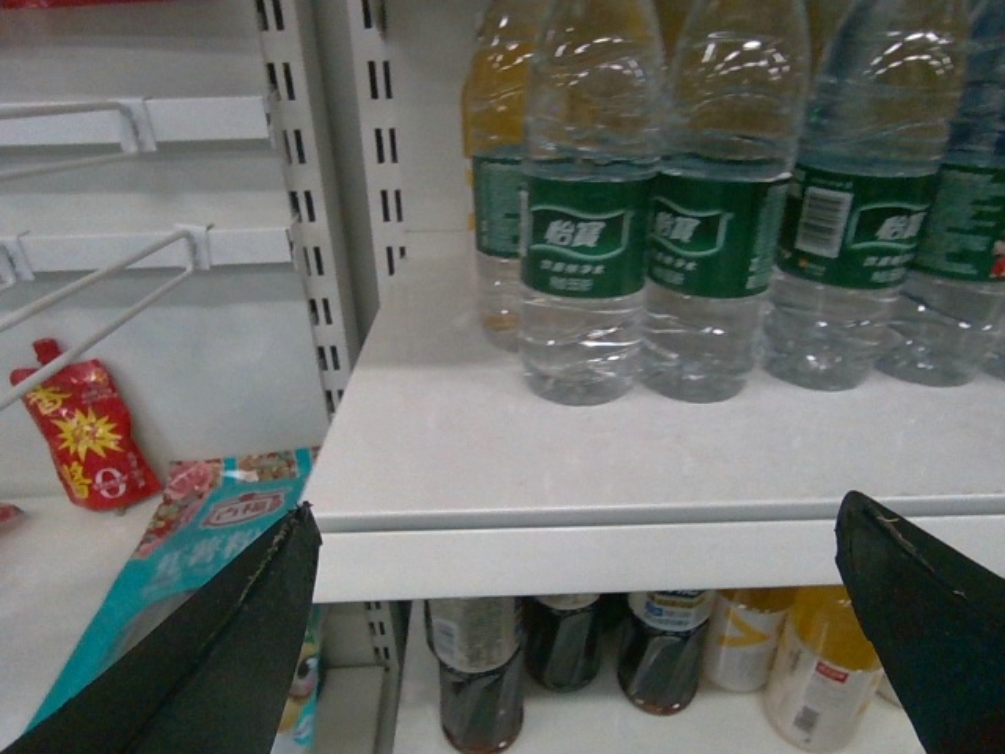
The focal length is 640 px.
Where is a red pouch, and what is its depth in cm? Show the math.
Pixel: (79, 409)
Opposite edges: (52, 458), (131, 420)
Size in the image = √((131 − 52)² + (458 − 420)²) = 88 px
Actual size ≈ 8.4 cm
Depth = focal length × actual size / size in the image = 640 × 8.4 / 88 = 61.1 cm
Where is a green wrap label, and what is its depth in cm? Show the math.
Pixel: (713, 228)
Opposite edges: (715, 297), (718, 181)
Size in the image = √((718 − 715)² + (297 − 181)²) = 116 px
Actual size ≈ 5.3 cm
Depth = focal length × actual size / size in the image = 640 × 5.3 / 116 = 29.2 cm
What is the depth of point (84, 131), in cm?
46.0
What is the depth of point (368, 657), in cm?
79.6
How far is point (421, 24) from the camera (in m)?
0.473
